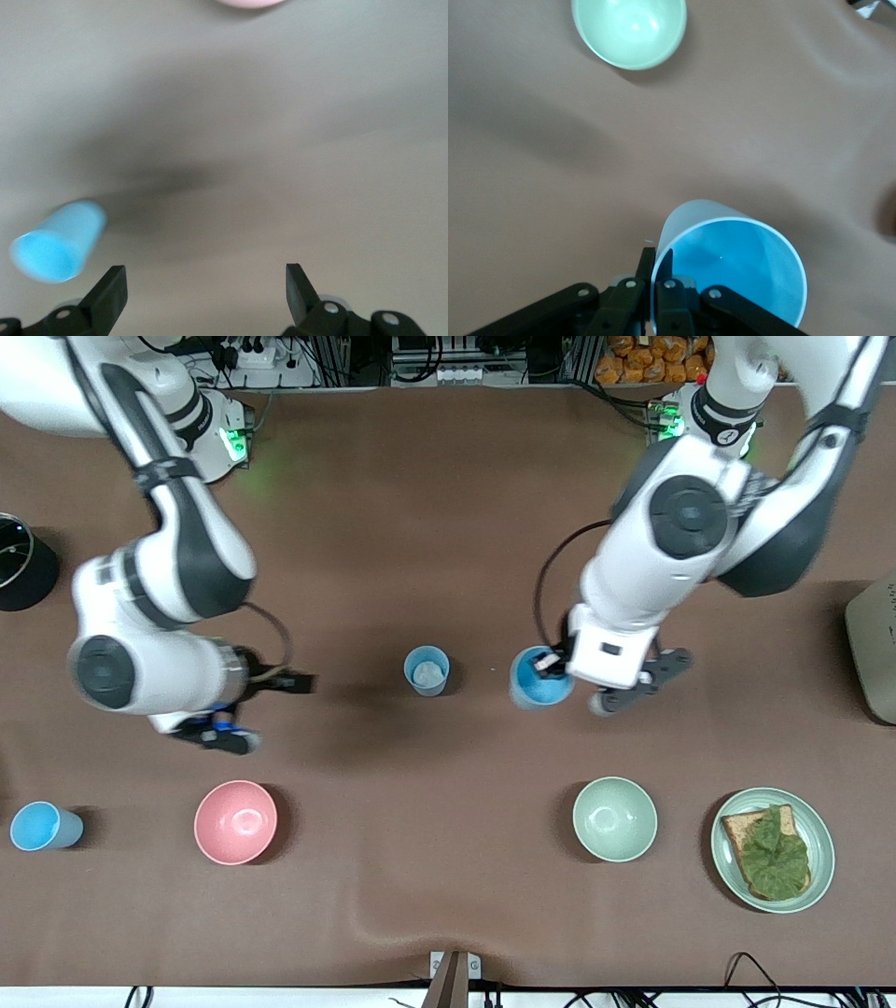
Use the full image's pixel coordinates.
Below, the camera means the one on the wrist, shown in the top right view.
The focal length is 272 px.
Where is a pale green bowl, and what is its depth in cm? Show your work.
Position in the image: (629, 29)
Edges: (580, 35), (683, 35)
Size in pixels = 683 - 580 = 103 px
Actual size ≈ 12.8 cm
Depth = focal length · actual size / size in pixels = 272 · 12.8 / 103 = 33.8 cm
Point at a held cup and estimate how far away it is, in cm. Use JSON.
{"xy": [729, 268], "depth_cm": 19.6}
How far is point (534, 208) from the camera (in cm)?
42.1
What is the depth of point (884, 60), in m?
0.437
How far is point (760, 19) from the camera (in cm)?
40.0
